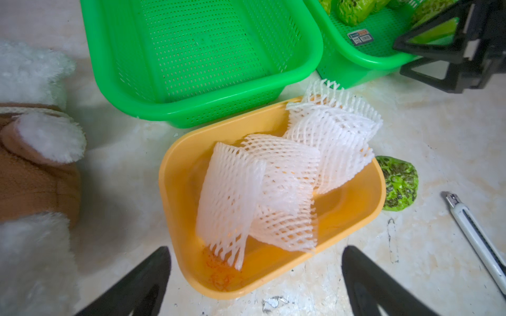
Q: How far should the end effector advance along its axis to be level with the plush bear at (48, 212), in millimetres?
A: 63 millimetres
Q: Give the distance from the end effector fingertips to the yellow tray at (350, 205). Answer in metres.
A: 0.194 metres
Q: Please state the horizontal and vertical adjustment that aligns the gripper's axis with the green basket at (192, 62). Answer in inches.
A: Left 4.4 inches / up 3.4 inches
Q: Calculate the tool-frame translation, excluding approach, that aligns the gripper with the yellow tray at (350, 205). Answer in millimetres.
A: Right 128 millimetres / down 77 millimetres
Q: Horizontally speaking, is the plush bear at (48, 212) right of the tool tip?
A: No
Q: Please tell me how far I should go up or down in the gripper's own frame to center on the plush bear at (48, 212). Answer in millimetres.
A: Down 30 millimetres
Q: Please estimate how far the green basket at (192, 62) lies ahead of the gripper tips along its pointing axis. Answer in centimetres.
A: 28.5 centimetres
